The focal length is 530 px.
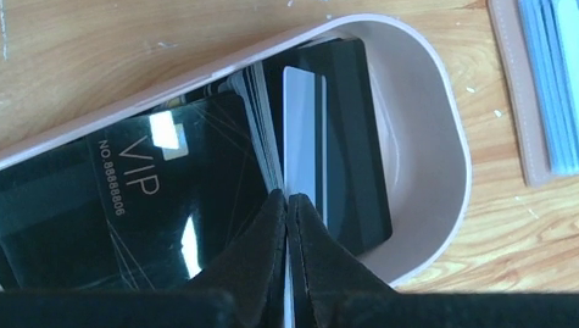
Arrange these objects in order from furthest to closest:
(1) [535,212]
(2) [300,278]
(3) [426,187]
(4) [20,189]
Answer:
(1) [535,212], (3) [426,187], (4) [20,189], (2) [300,278]

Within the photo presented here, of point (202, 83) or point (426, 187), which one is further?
point (426, 187)

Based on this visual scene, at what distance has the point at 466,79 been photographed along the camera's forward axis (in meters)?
0.250

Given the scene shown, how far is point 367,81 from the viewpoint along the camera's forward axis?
0.664 ft

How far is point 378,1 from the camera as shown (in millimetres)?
226

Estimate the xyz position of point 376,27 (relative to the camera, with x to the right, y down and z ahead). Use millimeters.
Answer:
(31, -49, 188)

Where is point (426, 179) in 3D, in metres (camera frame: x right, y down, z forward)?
(0.058, 0.006, 0.223)

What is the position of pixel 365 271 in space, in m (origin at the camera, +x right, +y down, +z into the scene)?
(0.013, 0.018, 0.091)

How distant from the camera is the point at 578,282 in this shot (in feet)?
0.992

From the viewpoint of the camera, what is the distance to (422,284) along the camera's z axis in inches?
10.30

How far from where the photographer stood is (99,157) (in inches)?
6.48

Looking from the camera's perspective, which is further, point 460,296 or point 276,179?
point 276,179

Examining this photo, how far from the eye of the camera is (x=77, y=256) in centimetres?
16.8

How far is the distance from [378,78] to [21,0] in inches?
5.39

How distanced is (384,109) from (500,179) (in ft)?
0.286

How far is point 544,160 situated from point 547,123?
0.84 inches

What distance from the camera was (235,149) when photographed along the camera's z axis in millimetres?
183

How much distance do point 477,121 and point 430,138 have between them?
0.056 metres

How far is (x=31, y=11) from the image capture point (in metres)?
0.180

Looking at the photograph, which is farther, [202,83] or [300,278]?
[202,83]

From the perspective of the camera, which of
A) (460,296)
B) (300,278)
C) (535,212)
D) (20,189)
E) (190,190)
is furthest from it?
(535,212)

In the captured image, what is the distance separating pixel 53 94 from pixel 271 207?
0.351ft
